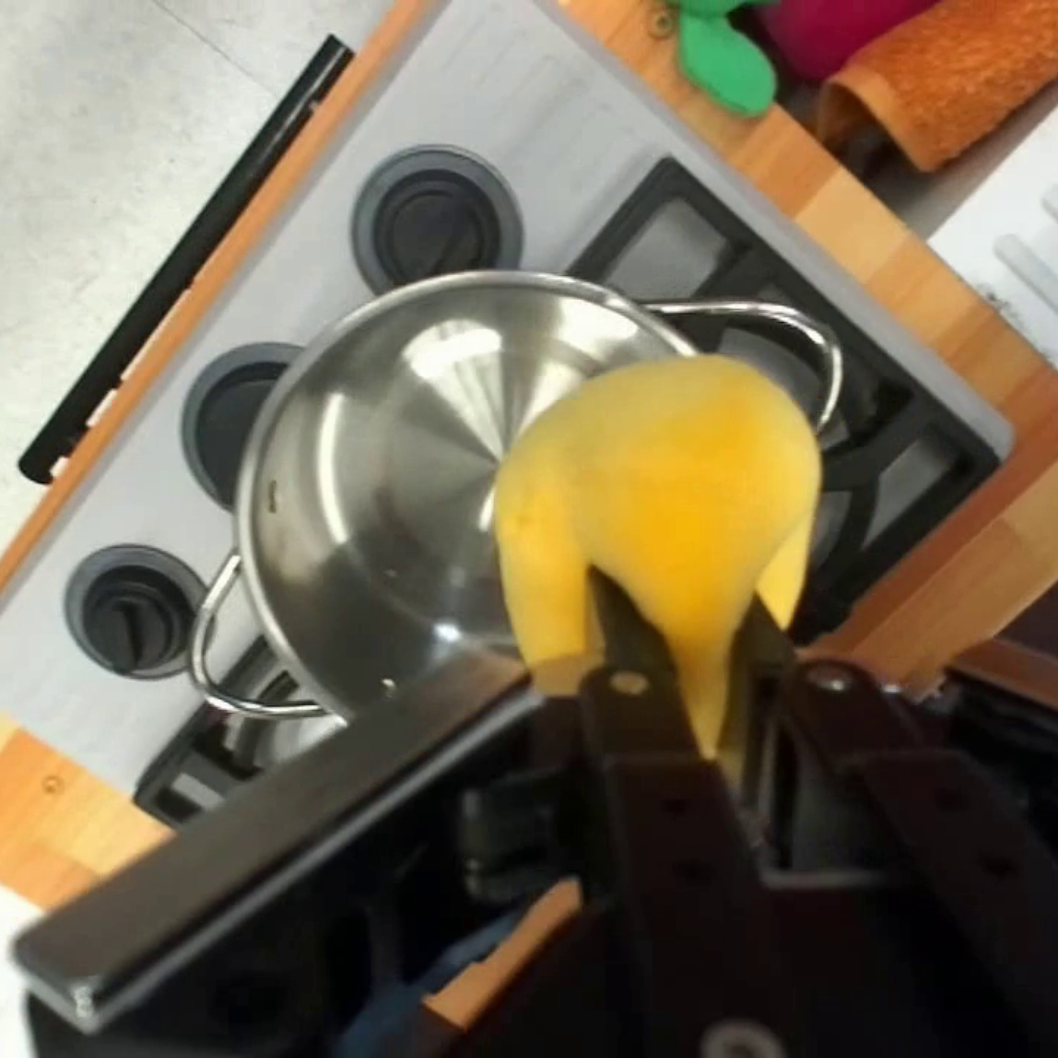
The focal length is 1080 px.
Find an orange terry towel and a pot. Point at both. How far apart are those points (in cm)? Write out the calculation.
Orange terry towel: at (939, 78), depth ≈ 29.7 cm
Pot: at (403, 401), depth ≈ 27.8 cm
Gap in the image plane ≈ 17.2 cm
Depth gap = 29.7 - 27.8 = 1.9 cm
Distance = √(gap in the image plane² + depth gap²) = √(17.2² + 1.9²) = 17.3 cm
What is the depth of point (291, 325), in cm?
32.1
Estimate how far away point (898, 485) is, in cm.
32.7
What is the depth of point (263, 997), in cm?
8.5
